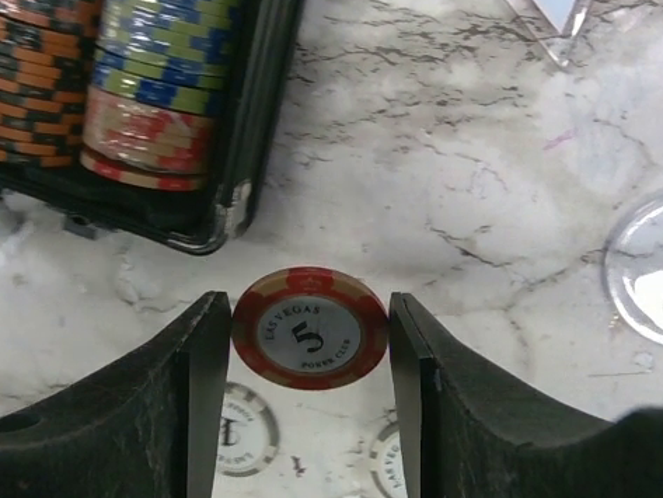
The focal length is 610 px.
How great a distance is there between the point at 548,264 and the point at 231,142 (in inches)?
4.22

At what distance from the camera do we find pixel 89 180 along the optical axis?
0.187 m

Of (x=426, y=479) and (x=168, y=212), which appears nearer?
(x=426, y=479)

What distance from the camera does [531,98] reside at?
0.606 ft

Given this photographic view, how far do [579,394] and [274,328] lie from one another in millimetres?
115

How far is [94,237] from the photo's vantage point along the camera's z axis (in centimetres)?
23.8

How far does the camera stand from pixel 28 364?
10.39 inches

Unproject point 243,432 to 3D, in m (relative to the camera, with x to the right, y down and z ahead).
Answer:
(-0.035, 0.072, 0.241)

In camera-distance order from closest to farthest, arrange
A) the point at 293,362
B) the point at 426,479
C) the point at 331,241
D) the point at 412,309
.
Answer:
the point at 426,479
the point at 412,309
the point at 293,362
the point at 331,241

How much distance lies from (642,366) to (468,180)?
0.083 meters

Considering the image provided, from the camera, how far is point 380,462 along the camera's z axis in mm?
228

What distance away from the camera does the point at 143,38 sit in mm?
161

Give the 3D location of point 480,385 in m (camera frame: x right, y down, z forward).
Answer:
(0.021, 0.020, 0.088)

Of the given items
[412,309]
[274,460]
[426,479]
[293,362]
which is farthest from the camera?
[274,460]

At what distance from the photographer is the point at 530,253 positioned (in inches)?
7.76

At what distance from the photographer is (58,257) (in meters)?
0.245

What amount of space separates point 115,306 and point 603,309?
0.180 metres

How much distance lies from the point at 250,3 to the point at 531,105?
90 millimetres

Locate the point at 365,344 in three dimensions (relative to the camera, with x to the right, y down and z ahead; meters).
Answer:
(0.008, 0.023, 0.152)

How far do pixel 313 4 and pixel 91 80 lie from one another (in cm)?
7.3

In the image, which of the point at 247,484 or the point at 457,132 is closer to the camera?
the point at 457,132

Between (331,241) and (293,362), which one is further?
(331,241)

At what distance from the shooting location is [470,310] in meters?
0.207
